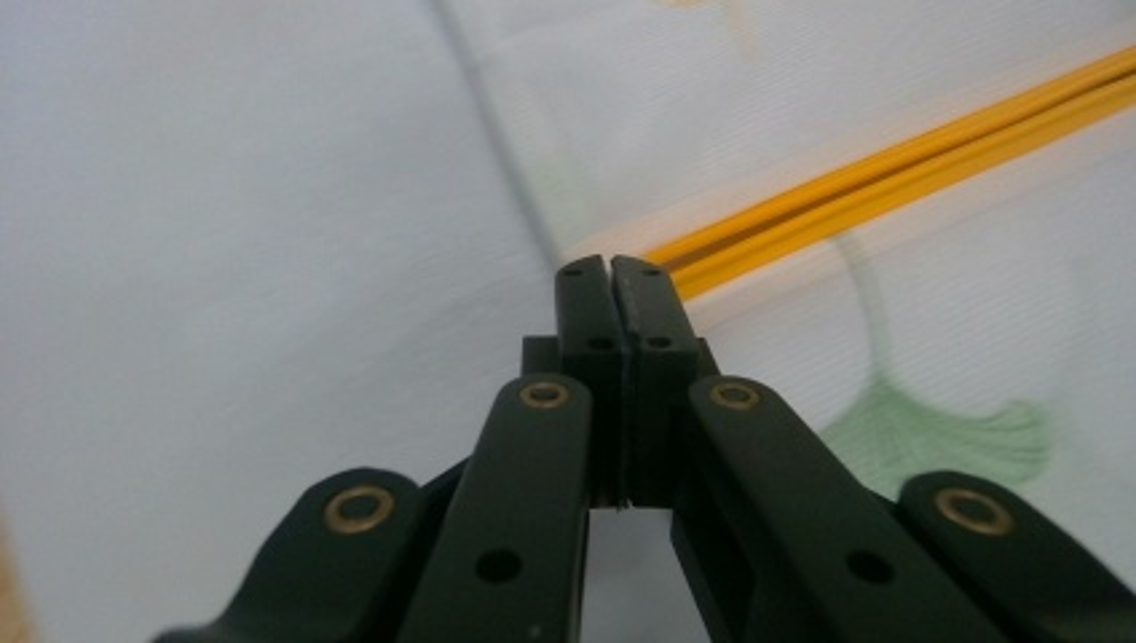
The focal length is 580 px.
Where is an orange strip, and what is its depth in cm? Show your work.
Location: (888, 167)
Edge pixels: (888, 149), (912, 203)
Size in the image = sqrt((912 - 888)**2 + (203 - 149)**2) = 59 px
Physical size ~ 1.5 cm
Distance from the camera = focal length * physical size / size in the image = 580 * 1.5 / 59 = 14.7 cm
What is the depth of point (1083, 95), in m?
0.149
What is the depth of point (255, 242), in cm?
13.7
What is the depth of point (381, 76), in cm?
14.5
